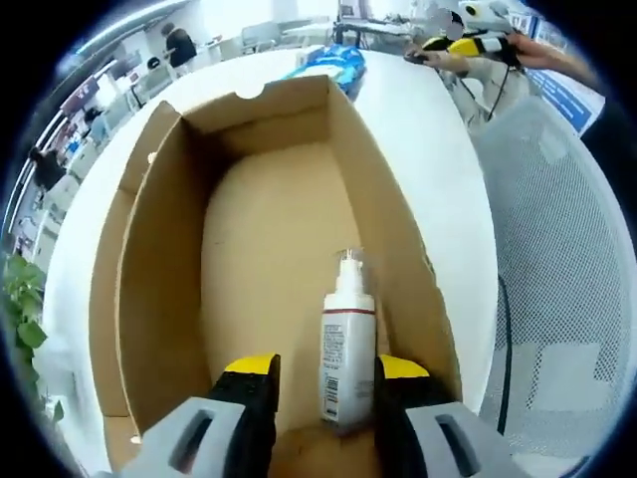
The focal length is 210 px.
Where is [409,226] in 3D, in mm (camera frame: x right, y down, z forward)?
(38, -15, 92)

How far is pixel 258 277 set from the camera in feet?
0.536

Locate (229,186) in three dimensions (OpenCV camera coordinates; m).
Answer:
(-0.107, -0.078, 0.200)

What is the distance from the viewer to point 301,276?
0.162 meters

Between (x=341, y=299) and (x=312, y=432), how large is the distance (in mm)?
109

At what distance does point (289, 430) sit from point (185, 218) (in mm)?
198

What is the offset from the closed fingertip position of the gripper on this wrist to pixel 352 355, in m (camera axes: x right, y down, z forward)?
(0.016, 0.003, -0.016)

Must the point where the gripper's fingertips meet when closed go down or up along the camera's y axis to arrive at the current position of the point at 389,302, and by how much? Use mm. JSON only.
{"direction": "up", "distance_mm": 22}

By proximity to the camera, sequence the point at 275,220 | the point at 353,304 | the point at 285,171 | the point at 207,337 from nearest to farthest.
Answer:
the point at 353,304, the point at 207,337, the point at 275,220, the point at 285,171

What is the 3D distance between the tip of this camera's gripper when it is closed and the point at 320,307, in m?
0.033

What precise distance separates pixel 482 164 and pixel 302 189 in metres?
0.253

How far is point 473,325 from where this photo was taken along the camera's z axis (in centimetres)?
14.5

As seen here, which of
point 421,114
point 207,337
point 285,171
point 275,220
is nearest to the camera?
point 207,337

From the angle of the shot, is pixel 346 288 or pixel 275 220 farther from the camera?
pixel 275 220

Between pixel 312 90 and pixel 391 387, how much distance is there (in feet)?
0.750

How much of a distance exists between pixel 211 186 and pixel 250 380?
20.9cm

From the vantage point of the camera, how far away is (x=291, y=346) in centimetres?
14.4

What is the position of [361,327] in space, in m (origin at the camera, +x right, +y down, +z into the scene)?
(0.020, 0.041, 0.120)

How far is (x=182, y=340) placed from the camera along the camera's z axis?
0.126 metres

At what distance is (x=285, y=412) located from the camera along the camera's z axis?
0.125m

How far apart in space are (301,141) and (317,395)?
246 millimetres

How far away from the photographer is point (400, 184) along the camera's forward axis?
0.646 feet

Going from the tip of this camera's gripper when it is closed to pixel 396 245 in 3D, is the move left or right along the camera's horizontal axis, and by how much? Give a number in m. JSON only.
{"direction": "right", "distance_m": 0.040}

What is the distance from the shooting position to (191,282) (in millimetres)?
155

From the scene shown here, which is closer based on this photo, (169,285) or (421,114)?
(169,285)

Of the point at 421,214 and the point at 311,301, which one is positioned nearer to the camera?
the point at 311,301

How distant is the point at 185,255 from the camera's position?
15.2 centimetres
